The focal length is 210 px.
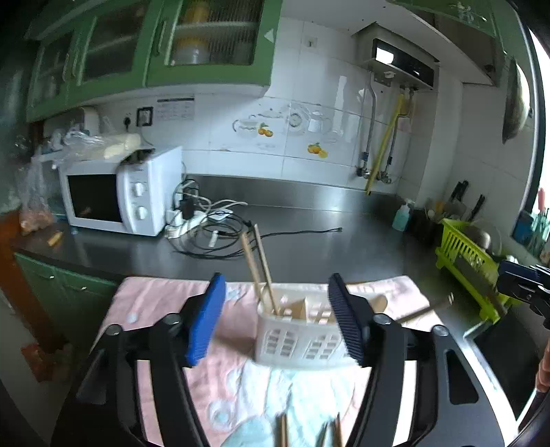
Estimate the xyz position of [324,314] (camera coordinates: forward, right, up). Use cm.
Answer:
(31.3, 7.9, -14.5)

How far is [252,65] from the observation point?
45.1 centimetres

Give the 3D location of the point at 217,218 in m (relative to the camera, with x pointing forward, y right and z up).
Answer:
(0.768, -0.211, 0.019)

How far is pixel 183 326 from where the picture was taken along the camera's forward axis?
0.074 meters

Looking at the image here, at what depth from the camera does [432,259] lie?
704 millimetres

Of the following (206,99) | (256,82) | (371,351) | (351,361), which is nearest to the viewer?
(371,351)

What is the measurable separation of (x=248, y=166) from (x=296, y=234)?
0.370 m

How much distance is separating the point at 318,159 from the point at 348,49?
0.565 m

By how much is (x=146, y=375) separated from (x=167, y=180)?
0.586 m

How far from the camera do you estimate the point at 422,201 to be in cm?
90.0

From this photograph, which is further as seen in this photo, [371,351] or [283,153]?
[283,153]

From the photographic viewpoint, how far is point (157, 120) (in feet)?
2.430

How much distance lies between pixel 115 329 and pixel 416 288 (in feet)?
2.219

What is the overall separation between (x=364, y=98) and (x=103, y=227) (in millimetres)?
1186

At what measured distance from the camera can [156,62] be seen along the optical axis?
1.306ft

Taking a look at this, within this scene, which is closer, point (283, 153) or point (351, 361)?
point (351, 361)

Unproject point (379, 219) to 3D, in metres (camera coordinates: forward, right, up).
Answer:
(1.006, 0.538, 0.019)

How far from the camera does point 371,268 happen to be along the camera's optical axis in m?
0.620

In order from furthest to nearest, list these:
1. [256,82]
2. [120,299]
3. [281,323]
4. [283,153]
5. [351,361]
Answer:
[283,153] → [256,82] → [120,299] → [351,361] → [281,323]

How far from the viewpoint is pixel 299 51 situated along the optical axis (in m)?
0.678

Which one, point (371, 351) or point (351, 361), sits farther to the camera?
point (351, 361)

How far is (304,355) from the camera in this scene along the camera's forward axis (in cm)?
27.6

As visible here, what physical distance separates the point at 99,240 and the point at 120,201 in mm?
185
